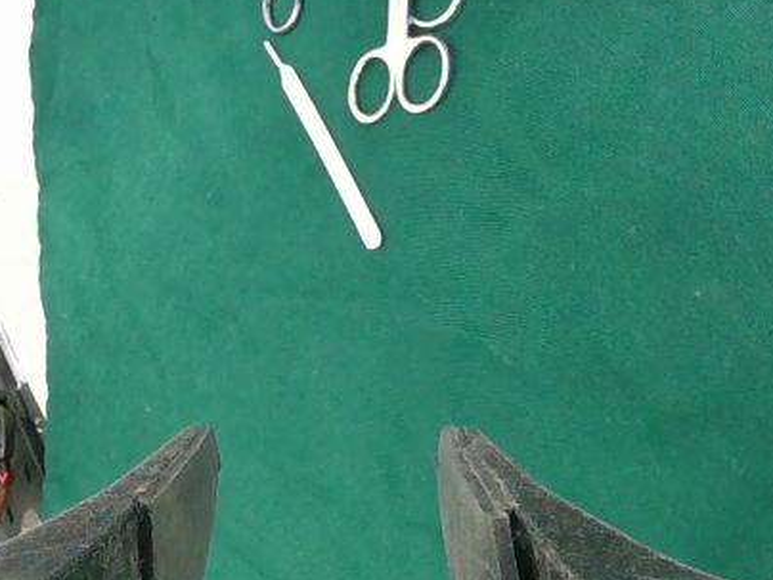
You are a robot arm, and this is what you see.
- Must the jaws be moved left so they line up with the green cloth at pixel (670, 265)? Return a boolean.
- false
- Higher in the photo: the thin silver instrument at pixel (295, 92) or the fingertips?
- the thin silver instrument at pixel (295, 92)
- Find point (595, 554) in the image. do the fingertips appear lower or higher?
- higher
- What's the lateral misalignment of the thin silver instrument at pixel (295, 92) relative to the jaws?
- 1.9cm to the left
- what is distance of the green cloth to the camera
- 21.5cm
